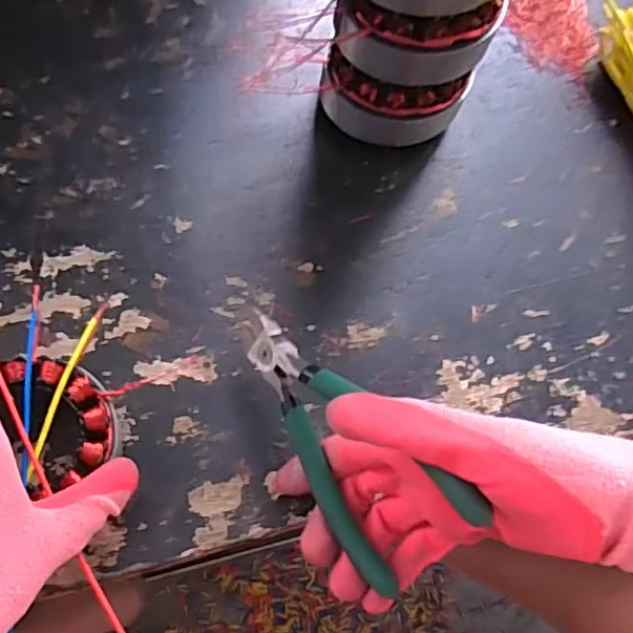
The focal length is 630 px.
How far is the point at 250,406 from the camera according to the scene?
0.35 metres

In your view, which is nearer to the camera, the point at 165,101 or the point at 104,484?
the point at 104,484

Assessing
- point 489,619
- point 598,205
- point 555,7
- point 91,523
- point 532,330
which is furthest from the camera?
point 489,619

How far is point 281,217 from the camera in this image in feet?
1.35

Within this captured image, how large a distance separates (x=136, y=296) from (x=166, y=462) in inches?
4.10

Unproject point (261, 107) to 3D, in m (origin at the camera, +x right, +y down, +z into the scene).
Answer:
(-0.042, -0.132, 0.444)

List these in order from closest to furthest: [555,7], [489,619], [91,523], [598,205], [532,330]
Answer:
[91,523] < [532,330] < [598,205] < [555,7] < [489,619]

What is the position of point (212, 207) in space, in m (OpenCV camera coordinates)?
(-0.069, -0.066, 0.405)

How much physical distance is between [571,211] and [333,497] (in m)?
0.24

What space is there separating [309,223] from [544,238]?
0.14 m

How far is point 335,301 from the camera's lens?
0.39 meters

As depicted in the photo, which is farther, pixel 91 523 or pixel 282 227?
pixel 282 227

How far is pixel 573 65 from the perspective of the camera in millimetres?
491

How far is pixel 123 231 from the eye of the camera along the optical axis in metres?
0.39

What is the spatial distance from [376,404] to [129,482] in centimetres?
12.1

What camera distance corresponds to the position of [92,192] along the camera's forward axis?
394 millimetres

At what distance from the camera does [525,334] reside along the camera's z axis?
1.313ft

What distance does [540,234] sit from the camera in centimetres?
43.3

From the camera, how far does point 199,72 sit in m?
0.45

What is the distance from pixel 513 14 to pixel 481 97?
0.07 meters

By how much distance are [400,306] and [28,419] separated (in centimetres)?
22.3

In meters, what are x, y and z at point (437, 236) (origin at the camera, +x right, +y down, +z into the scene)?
(0.066, -0.043, 0.421)

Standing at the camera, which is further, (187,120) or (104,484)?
(187,120)
